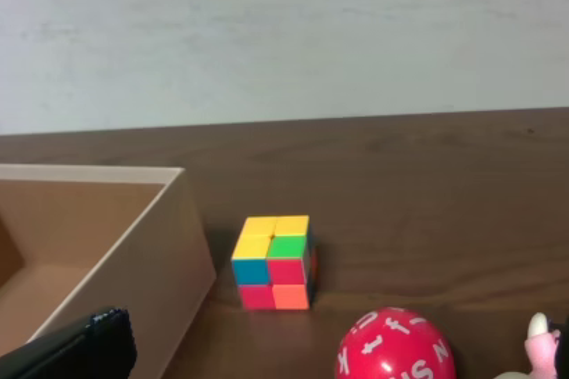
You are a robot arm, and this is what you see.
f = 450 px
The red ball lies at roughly 214 mm from the camera.
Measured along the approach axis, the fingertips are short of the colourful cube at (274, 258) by 184 mm.
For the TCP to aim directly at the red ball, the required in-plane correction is 27 mm to the right and 102 mm down.
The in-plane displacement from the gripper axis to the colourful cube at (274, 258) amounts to 45 mm to the left and 102 mm down.
